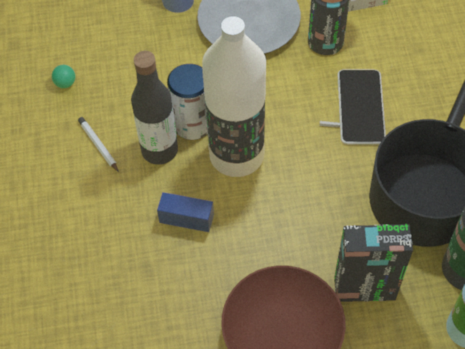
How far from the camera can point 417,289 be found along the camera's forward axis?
129.3cm

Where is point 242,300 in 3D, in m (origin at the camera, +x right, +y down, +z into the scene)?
(0.014, 0.181, 1.270)

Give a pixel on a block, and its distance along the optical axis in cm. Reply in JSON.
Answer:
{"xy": [185, 211], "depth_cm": 132.0}

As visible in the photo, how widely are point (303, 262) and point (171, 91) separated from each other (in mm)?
324

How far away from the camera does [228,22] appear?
1.157 meters

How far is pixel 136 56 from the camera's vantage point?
1.233 metres

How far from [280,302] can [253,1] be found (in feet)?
1.889

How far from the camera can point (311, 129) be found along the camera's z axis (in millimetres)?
1441

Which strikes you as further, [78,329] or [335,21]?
[335,21]

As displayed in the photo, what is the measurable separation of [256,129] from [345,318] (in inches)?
11.95

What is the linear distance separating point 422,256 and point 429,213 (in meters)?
0.072

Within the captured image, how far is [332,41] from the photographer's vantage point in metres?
1.482

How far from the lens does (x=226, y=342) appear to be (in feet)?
4.002

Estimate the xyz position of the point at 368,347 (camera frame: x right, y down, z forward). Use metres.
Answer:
(0.191, 0.243, 1.250)

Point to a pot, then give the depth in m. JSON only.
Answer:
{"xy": [422, 177], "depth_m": 1.386}

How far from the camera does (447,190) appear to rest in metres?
1.373

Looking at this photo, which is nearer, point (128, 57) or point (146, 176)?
point (146, 176)

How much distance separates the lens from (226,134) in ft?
4.257
